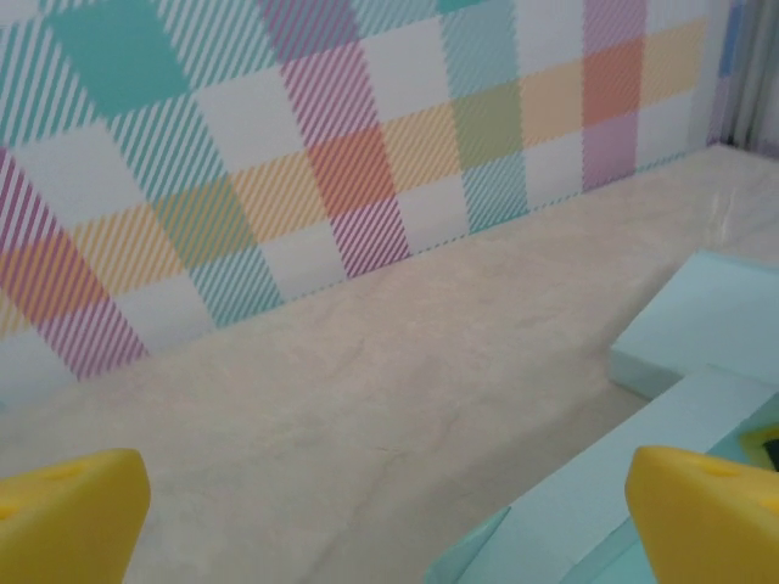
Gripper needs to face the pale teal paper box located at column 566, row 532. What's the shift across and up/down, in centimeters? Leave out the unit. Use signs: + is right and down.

[7.6, 10.4]

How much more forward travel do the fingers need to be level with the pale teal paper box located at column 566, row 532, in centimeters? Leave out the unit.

6.6

